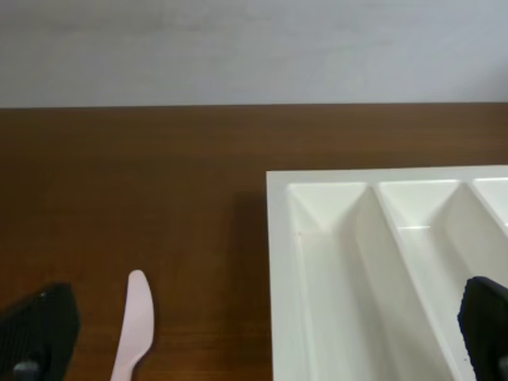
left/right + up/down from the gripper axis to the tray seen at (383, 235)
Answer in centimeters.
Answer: 8.7 cm right, then 12.1 cm down
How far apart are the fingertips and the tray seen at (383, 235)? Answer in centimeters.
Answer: 23.8 cm
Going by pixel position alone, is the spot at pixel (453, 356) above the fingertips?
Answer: no
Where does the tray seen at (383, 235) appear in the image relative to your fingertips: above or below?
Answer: above
